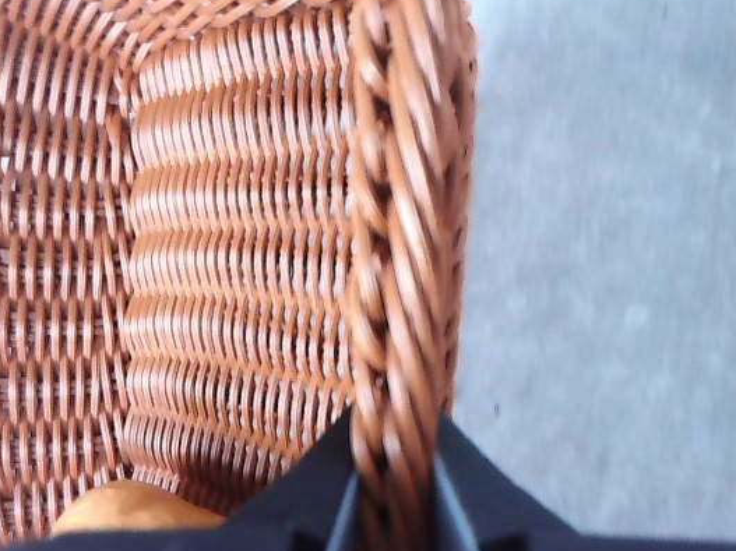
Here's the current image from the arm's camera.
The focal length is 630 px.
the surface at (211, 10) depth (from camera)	19.8 cm
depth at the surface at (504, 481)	9.2 cm
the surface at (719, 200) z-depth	29.8 cm
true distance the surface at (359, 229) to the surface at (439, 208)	1.3 cm
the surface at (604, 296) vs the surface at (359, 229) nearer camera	the surface at (359, 229)
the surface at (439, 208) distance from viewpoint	9.6 cm
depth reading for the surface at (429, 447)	9.7 cm
